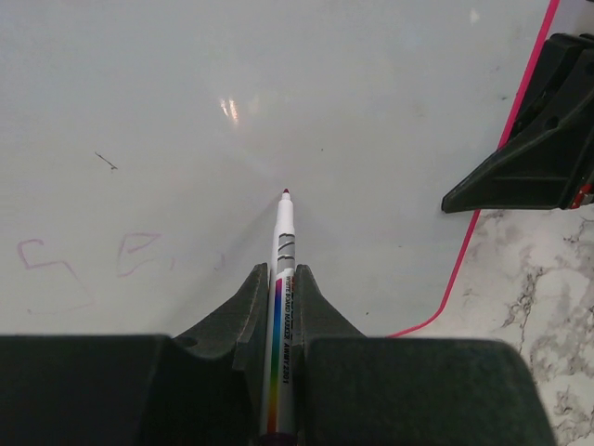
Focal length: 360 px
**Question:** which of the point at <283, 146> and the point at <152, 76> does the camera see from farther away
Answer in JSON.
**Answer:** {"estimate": "point at <283, 146>"}

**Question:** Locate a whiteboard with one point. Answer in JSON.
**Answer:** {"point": [278, 93]}

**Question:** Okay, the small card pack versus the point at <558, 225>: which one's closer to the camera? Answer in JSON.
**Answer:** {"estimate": null}

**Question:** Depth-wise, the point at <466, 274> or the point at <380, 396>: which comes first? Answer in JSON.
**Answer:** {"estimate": "point at <380, 396>"}

